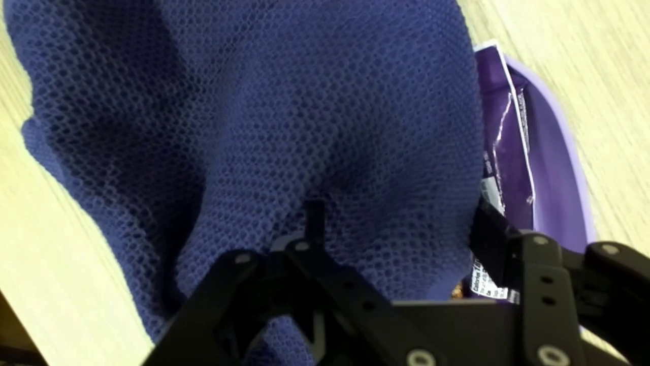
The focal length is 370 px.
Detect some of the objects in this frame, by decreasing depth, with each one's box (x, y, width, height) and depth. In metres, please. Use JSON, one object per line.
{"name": "purple bowl", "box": [505, 56, 91, 197], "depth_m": 0.187}
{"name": "purple snack wrapper", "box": [463, 43, 71, 259], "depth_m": 0.171}

